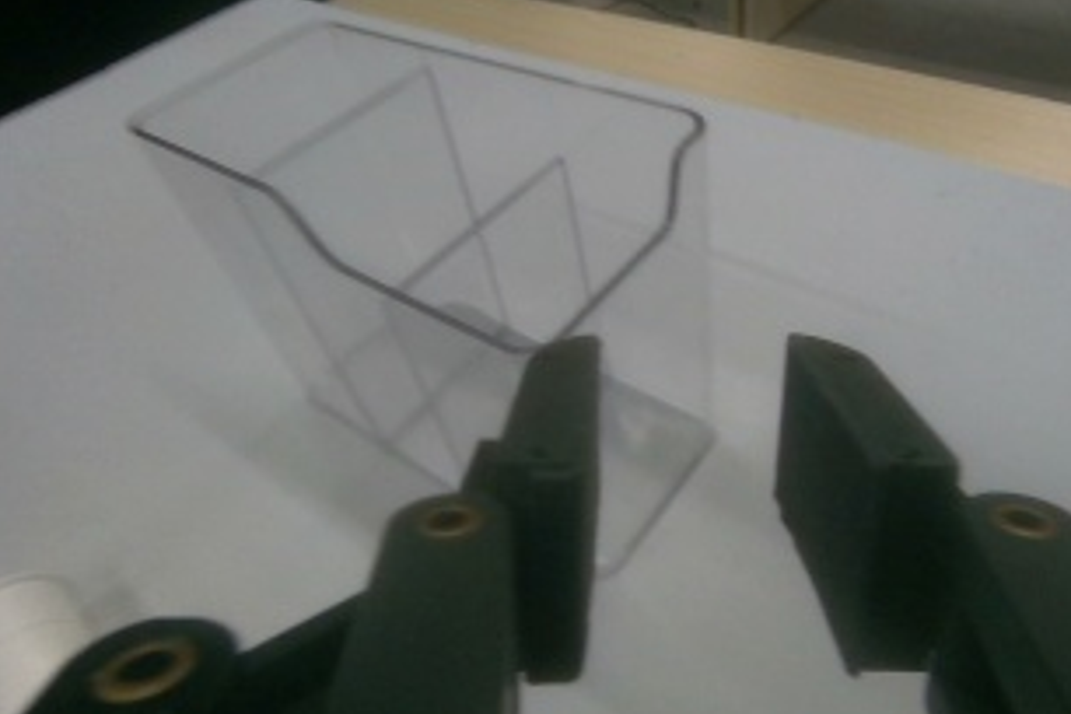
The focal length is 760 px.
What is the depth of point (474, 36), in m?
0.479
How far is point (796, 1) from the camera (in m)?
1.807
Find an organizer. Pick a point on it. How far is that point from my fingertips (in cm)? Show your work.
Where the fingertips would meet: pixel (682, 391), depth ≈ 11.2 cm
Organizer: pixel (446, 204), depth ≈ 22.6 cm
Ahead = object depth - fingertip depth = 22.6 - 11.2 = 11.4 cm
Right of the fingertips ≈ -6.1 cm
Down from the fingertips ≈ -4.9 cm
Straight-line distance = √(ahead² + right² + down²) = √(11.4² + (-6.1)² + (-4.9)²) = 13.8 cm
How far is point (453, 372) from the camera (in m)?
0.157
